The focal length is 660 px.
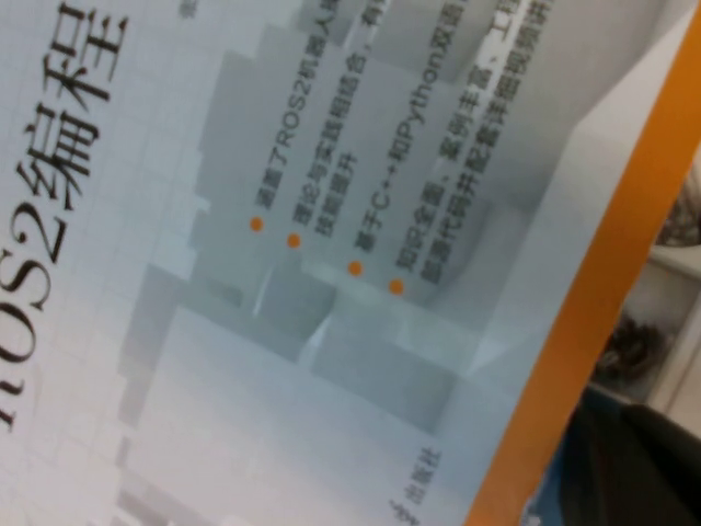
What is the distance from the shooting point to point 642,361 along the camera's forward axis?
0.12 metres

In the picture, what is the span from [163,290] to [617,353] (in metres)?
0.09

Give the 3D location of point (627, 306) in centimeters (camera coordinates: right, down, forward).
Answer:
(5.4, 0.5, 12.6)

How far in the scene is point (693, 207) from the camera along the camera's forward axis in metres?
0.12

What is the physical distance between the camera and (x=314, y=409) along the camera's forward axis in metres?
0.13

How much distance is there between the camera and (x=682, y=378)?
123 millimetres

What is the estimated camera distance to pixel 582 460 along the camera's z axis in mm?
100

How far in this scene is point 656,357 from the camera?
124 mm

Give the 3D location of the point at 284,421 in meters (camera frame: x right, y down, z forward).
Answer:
(-0.012, 0.028, 0.132)

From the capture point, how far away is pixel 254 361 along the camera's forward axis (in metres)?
0.13

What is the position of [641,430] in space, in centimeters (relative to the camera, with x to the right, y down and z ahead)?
(4.4, 2.2, 9.8)

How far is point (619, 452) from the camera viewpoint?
9.5 cm

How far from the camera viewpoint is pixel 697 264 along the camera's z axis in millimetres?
121
